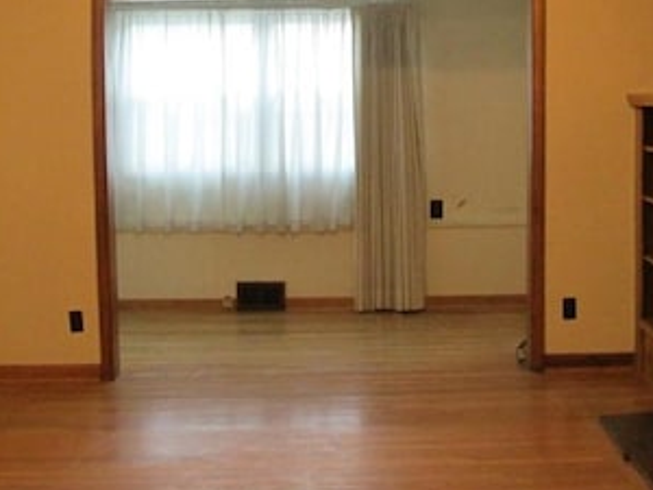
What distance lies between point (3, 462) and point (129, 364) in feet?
4.42

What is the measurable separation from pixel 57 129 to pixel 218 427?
1760 millimetres

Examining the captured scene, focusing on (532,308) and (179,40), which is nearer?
(532,308)

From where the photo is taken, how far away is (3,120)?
14.4 feet

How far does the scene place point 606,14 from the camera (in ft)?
13.9

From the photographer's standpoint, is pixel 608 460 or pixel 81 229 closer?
pixel 608 460

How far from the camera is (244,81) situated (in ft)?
19.4

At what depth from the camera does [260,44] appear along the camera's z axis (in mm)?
5839

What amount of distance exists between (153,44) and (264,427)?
3149mm

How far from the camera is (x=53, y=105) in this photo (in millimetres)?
4378

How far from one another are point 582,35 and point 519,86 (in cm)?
169

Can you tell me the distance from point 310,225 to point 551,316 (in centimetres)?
212

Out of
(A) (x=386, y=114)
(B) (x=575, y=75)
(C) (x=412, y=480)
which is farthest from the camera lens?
(A) (x=386, y=114)

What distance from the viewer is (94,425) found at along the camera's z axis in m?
3.95

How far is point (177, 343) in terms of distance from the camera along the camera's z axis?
532 centimetres

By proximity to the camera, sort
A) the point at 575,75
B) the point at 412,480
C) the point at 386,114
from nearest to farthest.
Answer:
the point at 412,480 < the point at 575,75 < the point at 386,114

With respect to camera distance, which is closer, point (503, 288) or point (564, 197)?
point (564, 197)

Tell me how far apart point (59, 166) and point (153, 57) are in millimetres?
1747

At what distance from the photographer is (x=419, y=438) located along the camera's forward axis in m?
3.69

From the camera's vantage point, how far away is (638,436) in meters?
3.59

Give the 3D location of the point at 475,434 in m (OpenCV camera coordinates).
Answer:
(0.64, 0.81, 3.72)

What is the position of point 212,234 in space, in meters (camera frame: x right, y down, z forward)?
(-0.83, -0.09, 6.17)

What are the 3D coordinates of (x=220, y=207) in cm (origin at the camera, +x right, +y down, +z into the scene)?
(-76, -27, 610)
